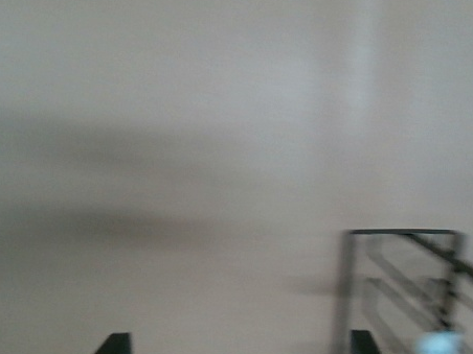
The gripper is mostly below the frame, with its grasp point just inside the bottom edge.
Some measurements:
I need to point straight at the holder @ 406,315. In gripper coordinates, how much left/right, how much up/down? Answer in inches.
Move 7 inches right and 4 inches down.

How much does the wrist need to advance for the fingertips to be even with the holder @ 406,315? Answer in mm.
295 millimetres in the pointing direction.

